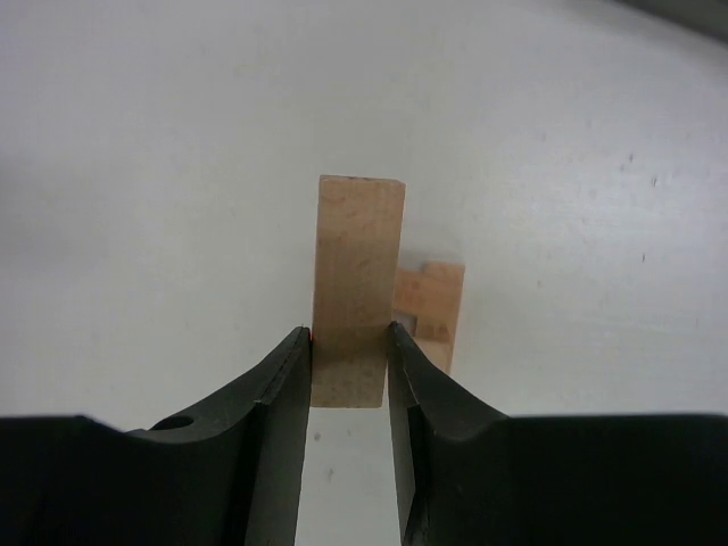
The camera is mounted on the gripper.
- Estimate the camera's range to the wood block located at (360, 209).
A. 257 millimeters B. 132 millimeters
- B. 132 millimeters
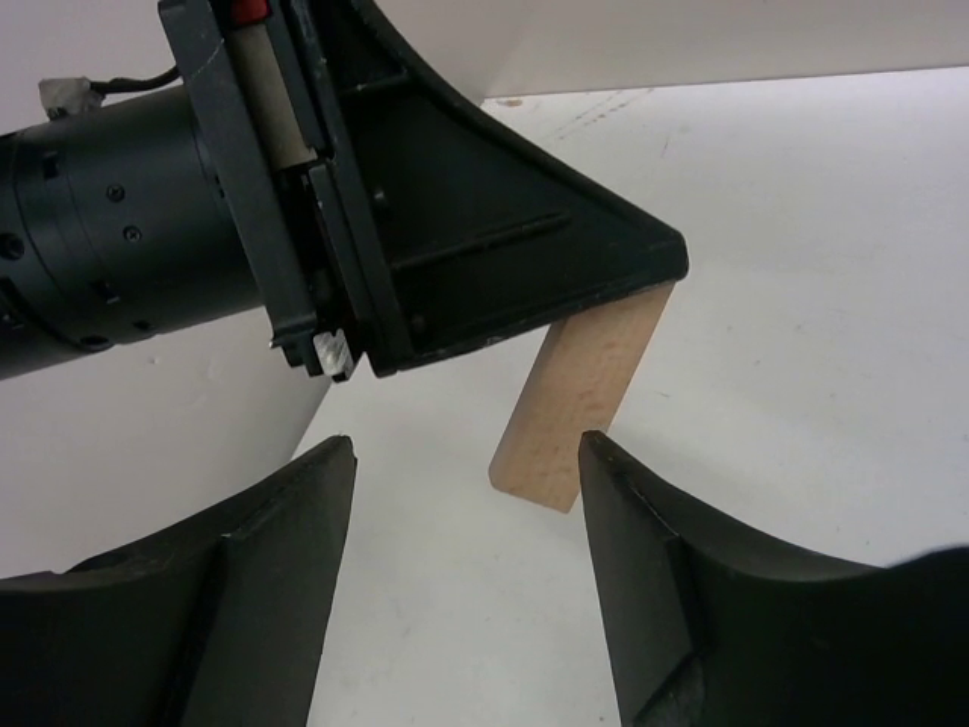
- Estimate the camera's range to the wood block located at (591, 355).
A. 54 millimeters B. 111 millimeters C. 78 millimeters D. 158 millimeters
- D. 158 millimeters
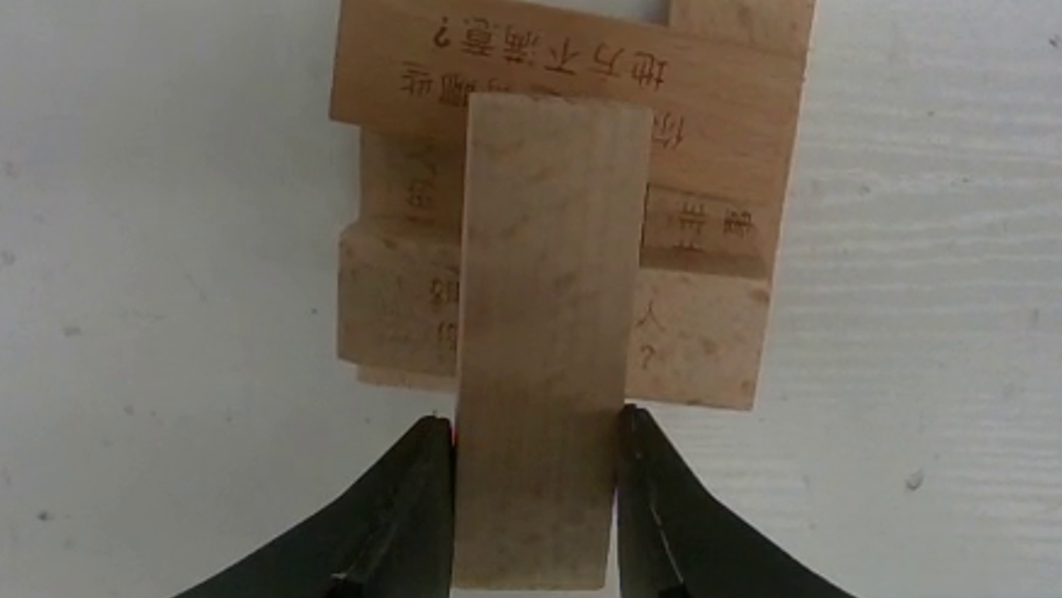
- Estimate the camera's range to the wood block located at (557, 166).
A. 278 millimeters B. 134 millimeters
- B. 134 millimeters
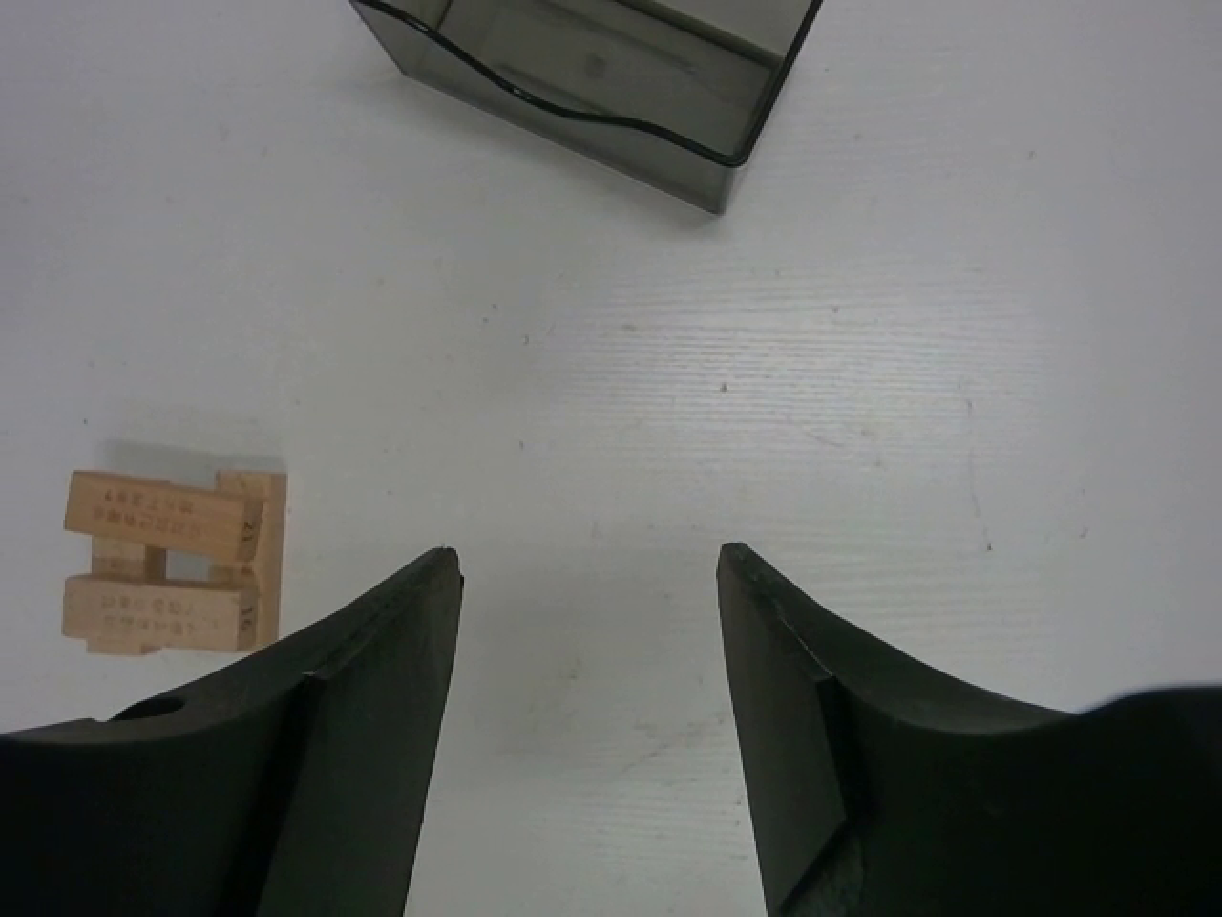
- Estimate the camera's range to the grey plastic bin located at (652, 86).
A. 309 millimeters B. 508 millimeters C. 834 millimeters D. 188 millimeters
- A. 309 millimeters
